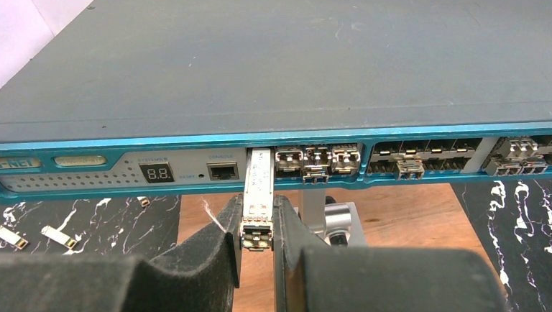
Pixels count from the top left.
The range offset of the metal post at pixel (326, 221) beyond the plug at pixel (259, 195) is 10.2 inches.
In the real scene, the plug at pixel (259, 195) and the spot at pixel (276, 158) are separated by 1.0 inches, point to point.
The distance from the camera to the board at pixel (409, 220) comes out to 18.5 inches.
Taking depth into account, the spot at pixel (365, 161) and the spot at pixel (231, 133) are 2.8 inches apart.
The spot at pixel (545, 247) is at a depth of 18.0 inches.
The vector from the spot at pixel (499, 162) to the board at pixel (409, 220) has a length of 12.8 inches.
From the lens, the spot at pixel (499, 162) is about 6.7 inches away.
